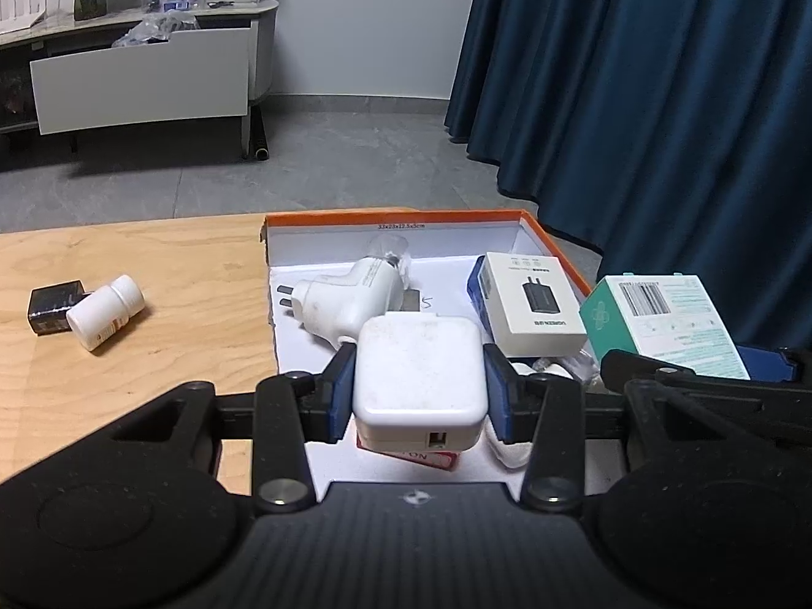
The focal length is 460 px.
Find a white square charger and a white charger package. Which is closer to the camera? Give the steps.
White square charger: at (419, 381), depth ≈ 12.8 cm
White charger package: at (530, 301), depth ≈ 28.6 cm
Depths: 12.8 < 28.6
Closer: white square charger
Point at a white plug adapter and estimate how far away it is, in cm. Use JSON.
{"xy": [349, 301], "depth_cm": 27.7}
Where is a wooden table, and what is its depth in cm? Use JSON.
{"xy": [116, 384], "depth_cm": 23.8}
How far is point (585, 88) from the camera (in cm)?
101.2
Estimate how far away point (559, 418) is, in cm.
8.3
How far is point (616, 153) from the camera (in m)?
1.01
